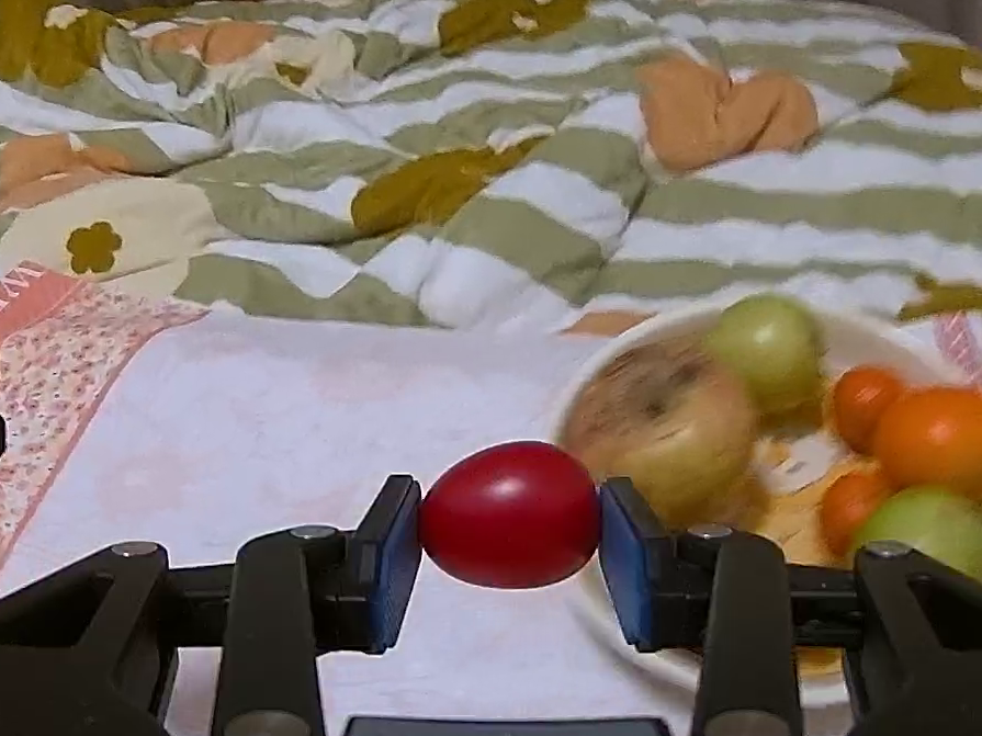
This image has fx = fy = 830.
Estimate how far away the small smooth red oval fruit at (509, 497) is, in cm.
14.2
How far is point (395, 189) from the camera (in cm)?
84.5
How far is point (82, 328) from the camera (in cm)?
47.2
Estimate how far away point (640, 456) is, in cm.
29.0
